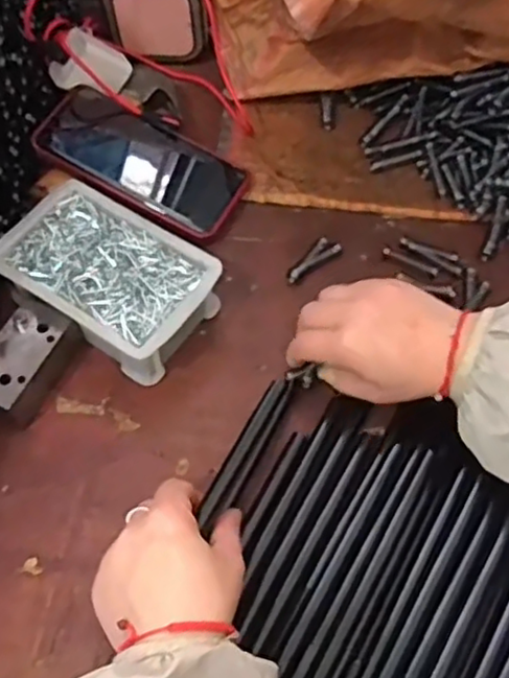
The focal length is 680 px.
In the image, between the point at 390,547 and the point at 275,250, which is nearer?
the point at 390,547

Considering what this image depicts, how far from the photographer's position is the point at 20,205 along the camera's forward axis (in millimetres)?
562

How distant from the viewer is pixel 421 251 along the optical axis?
0.550 meters

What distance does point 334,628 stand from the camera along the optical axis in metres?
0.406

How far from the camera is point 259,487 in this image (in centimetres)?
45.3

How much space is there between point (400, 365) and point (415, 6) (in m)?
0.257

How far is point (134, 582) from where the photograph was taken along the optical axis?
1.182 feet

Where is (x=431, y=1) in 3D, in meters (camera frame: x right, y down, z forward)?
(0.123, -0.235, 0.488)

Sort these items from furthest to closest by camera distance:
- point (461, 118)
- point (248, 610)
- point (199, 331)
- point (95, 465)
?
point (461, 118) → point (199, 331) → point (95, 465) → point (248, 610)

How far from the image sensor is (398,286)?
0.452 metres

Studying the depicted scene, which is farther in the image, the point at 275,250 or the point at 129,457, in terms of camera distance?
the point at 275,250

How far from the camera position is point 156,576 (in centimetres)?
35.9

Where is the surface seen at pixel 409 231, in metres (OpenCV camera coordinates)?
(0.128, -0.089, 0.570)

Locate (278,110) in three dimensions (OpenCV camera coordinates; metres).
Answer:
(0.022, -0.206, 0.631)

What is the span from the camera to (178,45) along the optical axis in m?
0.638

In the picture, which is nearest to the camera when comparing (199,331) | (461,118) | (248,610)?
(248,610)

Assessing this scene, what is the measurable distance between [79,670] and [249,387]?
21.5cm

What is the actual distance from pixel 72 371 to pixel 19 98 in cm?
22.6

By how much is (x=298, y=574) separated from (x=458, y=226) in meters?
0.311

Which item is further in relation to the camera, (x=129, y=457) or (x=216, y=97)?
(x=216, y=97)

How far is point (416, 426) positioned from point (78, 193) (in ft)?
0.998

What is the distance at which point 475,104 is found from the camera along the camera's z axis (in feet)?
1.900

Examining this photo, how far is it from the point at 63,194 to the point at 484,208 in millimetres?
332
